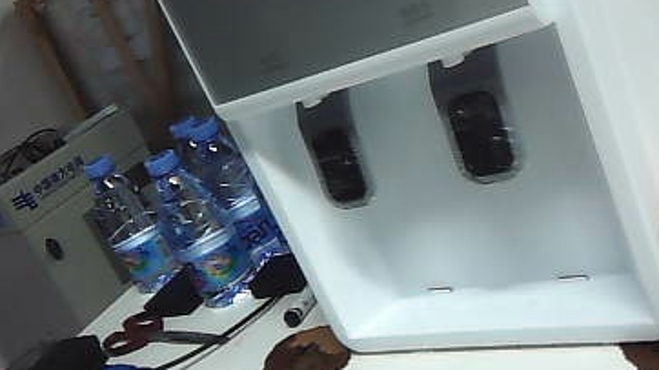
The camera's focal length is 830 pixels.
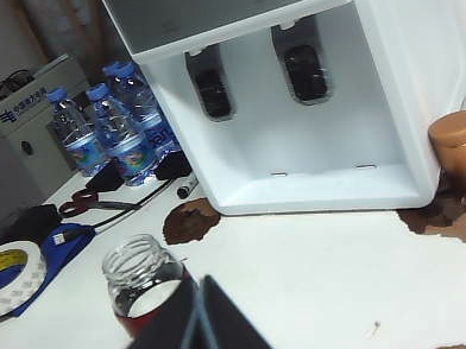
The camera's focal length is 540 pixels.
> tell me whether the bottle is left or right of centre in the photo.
left
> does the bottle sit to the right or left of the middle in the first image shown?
left
